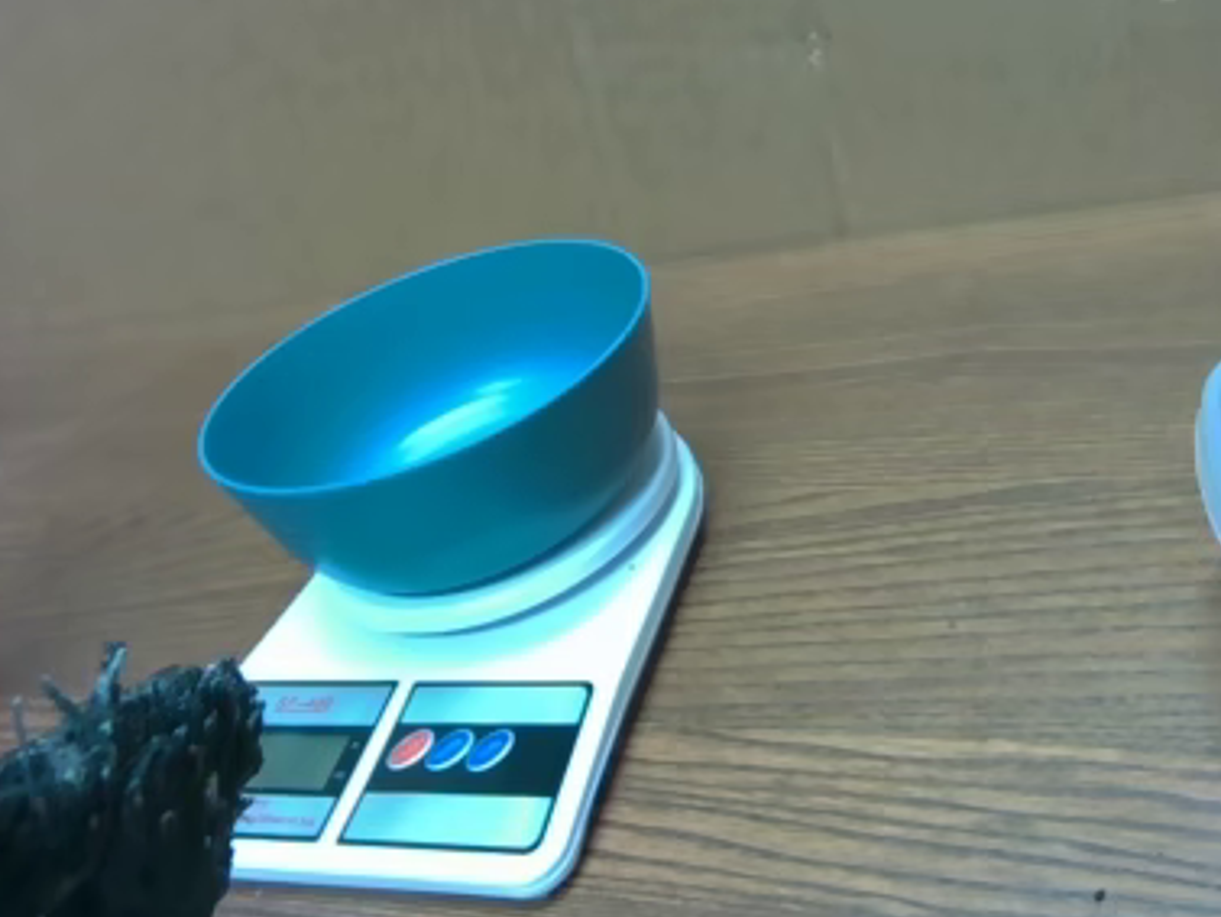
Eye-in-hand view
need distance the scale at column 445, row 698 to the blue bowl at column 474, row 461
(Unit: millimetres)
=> The distance is about 84 mm.
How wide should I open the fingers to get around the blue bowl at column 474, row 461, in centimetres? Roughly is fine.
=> About 14 cm across.
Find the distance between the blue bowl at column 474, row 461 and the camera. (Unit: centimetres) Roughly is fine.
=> Maybe 32 cm.
